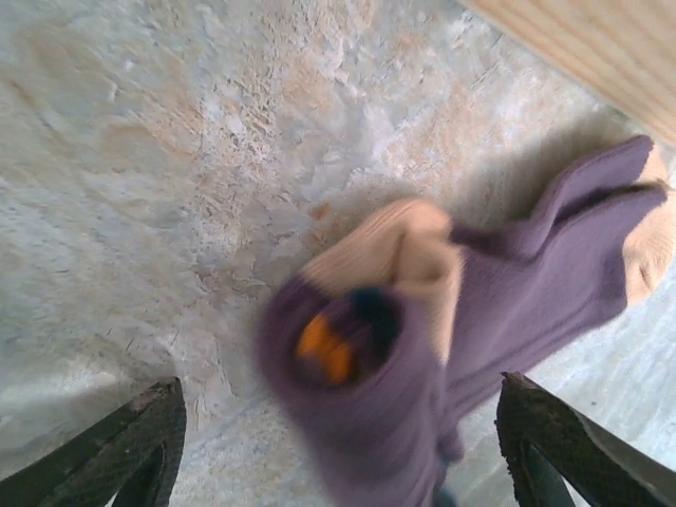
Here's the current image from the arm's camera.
the purple tan-toed sock located at (482, 303) left/right of gripper	right
the purple tan-toed sock located at (482, 303) z distance from camera	13.3 cm
